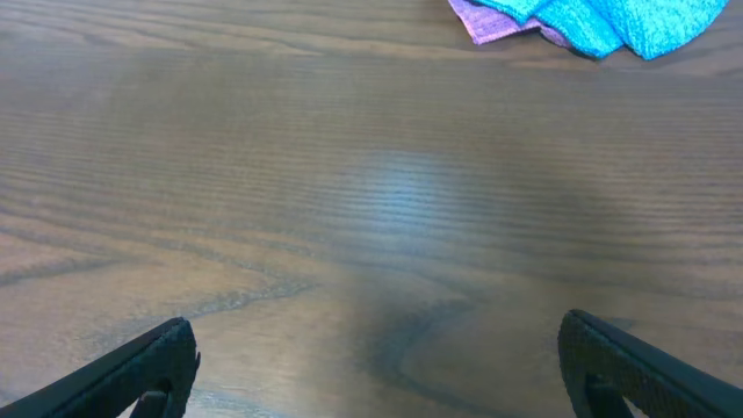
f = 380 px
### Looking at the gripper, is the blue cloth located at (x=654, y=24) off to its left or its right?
Right.

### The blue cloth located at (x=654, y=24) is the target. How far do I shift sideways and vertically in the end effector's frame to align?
Right 0.19 m, then up 0.08 m.

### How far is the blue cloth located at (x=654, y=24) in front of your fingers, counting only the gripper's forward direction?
0.21 m.

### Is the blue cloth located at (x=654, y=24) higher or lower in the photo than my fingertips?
Higher.

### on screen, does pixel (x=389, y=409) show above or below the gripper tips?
Below.

